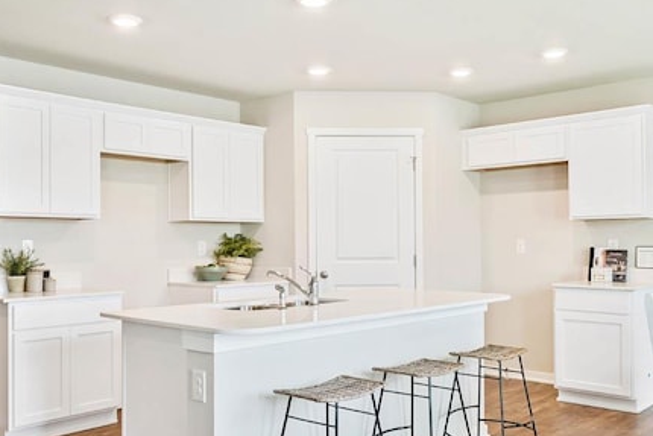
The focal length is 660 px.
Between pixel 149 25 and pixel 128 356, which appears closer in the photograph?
pixel 128 356

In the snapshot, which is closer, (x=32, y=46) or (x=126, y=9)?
(x=126, y=9)

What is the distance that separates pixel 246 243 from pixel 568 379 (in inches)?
110

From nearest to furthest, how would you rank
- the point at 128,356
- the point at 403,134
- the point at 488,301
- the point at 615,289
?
the point at 128,356 < the point at 488,301 < the point at 615,289 < the point at 403,134

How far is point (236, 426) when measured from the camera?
105 inches

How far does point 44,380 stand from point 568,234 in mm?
4050

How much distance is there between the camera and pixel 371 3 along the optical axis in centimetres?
353

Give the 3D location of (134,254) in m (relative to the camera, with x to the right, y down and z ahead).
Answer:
(-1.50, 0.29, 5.24)

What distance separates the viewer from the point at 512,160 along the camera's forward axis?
17.8ft

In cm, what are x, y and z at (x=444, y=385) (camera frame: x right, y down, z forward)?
(68, 97, 377)

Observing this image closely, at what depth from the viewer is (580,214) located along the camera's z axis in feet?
16.4

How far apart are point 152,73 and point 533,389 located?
3867 mm

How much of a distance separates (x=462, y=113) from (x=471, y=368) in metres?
2.60

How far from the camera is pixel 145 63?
467 centimetres

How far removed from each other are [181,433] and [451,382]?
1.69 metres

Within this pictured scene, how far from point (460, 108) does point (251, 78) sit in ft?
6.20

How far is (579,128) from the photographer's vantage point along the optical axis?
5.04 metres

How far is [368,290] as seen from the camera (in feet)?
14.1

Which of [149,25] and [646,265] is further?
[646,265]

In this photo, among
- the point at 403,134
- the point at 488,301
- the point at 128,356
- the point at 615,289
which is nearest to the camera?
the point at 128,356

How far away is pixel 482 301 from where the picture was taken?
3.81 m

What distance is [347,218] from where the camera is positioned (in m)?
5.47

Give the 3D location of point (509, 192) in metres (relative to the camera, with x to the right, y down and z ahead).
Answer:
(1.62, -0.23, 5.80)
